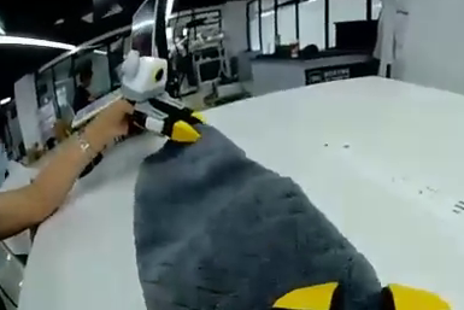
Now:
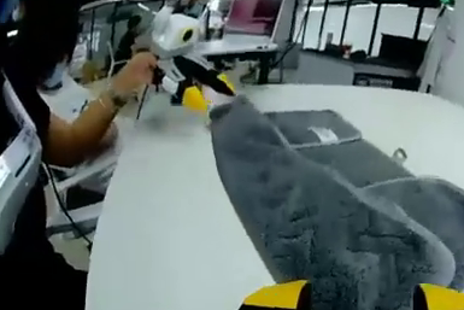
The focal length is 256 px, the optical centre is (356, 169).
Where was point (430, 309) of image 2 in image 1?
on the gripper
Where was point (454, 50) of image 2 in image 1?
[409, 22]
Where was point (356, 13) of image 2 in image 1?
[306, 9]
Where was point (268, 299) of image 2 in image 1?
on the gripper
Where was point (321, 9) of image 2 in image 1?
[271, 12]
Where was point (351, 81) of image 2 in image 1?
[303, 80]
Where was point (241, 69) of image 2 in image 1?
[204, 90]
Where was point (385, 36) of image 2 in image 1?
[338, 25]
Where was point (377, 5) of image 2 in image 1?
out of view
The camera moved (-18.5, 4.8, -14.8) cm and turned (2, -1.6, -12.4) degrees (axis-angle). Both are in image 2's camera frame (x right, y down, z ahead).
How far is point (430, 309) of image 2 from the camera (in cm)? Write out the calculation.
Match in image 1: it moves with the camera, so can't triangulate
Estimated depth ≈ 8.2 cm
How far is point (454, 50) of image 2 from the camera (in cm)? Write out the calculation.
Match in image 1: (409, 22)
Lens distortion: too large to triangulate
Estimated depth ≈ 249.1 cm
